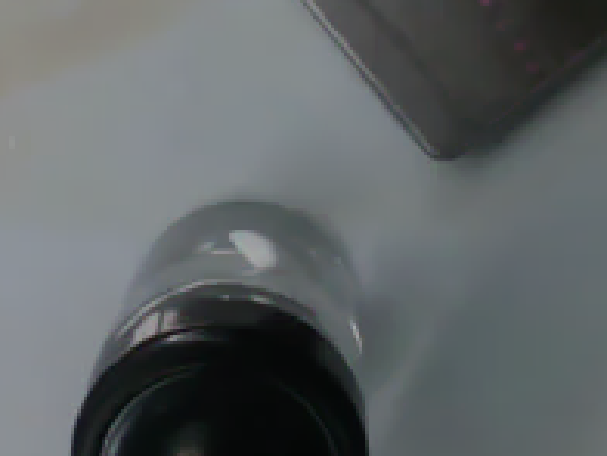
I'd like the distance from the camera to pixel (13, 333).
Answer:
Close to 41.4cm.
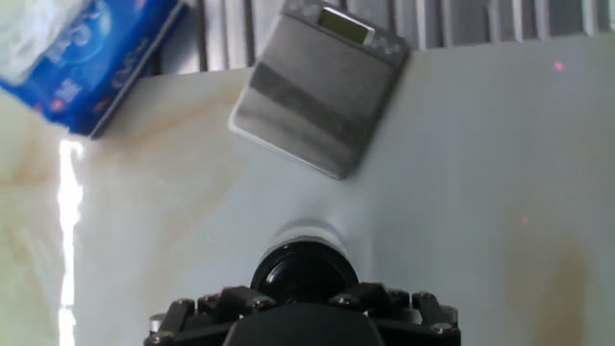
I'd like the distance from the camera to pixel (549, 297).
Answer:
Close to 35.5cm.
